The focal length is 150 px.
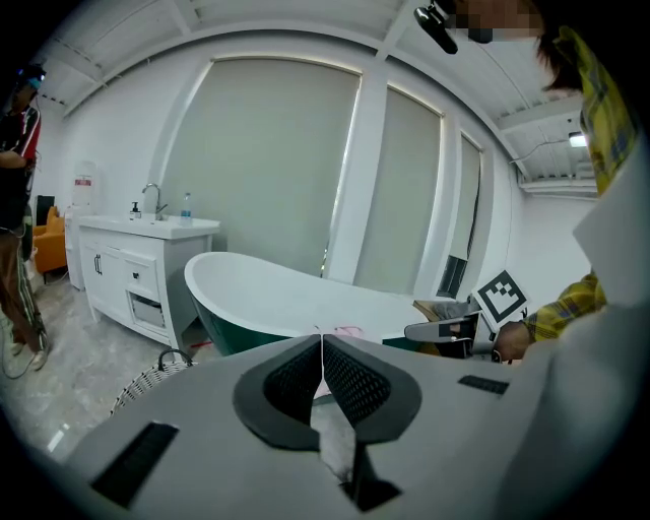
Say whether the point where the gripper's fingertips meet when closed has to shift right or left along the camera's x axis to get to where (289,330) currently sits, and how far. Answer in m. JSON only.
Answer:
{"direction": "left", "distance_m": 0.090}

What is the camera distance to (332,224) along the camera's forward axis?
1184mm

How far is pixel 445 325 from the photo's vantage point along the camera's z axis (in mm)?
173

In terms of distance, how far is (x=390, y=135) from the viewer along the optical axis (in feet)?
3.53

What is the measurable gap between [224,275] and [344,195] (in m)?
0.90

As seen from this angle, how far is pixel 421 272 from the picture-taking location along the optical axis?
134.2cm

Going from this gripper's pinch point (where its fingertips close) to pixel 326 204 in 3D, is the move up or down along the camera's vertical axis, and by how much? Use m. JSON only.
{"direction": "up", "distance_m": 0.486}

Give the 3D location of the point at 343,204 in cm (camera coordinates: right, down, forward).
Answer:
(16.1, -38.1, 100.7)

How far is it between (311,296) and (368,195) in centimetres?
81.4

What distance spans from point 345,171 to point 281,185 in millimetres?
492

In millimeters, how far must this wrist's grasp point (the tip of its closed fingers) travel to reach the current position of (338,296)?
993

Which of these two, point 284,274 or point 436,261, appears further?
point 436,261

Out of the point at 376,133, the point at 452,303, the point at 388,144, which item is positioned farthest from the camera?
the point at 388,144

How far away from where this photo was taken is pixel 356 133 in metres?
0.91

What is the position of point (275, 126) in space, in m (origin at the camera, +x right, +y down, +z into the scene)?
(-0.350, -1.057, 0.955)

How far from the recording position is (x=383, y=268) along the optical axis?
1322mm

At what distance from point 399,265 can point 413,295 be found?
1.231 feet

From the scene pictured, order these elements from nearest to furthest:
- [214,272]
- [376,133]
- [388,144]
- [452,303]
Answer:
1. [214,272]
2. [452,303]
3. [376,133]
4. [388,144]

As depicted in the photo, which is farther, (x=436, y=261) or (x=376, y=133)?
(x=436, y=261)

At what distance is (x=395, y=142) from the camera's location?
109.5 cm

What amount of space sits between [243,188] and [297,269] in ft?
2.50

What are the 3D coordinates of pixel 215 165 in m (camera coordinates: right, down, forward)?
(-0.816, -0.746, 0.946)

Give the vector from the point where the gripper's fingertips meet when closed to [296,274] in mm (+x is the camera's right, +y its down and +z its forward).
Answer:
(-170, 45, 904)

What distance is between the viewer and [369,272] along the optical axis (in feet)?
4.29

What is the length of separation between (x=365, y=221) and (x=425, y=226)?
0.74 m

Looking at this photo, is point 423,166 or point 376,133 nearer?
point 376,133

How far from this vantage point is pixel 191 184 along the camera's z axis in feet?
3.08
